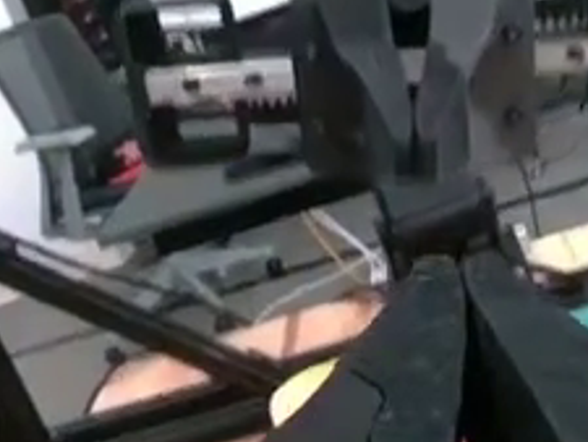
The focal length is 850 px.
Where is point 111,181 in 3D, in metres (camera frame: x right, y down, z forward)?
(-0.593, -0.136, 2.883)

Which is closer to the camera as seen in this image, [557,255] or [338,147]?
[338,147]

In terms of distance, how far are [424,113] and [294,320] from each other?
63.7 cm

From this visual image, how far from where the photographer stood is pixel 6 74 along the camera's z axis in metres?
2.79

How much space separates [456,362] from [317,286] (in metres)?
2.79

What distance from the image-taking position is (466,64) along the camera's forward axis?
8.80 inches

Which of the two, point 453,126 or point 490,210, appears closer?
point 453,126

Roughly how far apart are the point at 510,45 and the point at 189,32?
0.10 metres

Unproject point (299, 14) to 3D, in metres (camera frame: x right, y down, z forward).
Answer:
(0.002, -0.061, 0.248)

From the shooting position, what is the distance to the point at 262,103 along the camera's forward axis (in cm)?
27.6

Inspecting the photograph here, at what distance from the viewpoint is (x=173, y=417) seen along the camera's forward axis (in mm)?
722

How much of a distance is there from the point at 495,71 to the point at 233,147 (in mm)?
94

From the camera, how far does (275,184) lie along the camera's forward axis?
1.05 m

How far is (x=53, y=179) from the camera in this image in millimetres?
2757

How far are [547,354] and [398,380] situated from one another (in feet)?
0.05

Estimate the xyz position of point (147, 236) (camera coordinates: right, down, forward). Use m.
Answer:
(-0.178, 0.017, 1.091)

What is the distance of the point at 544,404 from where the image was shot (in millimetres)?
67

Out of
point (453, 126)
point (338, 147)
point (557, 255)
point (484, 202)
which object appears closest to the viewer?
point (453, 126)

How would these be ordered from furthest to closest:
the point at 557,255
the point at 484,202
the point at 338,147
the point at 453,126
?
1. the point at 557,255
2. the point at 484,202
3. the point at 338,147
4. the point at 453,126

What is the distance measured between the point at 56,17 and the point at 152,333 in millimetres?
2544

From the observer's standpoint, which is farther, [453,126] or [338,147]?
[338,147]

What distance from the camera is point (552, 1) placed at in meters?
0.26

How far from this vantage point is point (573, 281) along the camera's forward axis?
2.178 ft
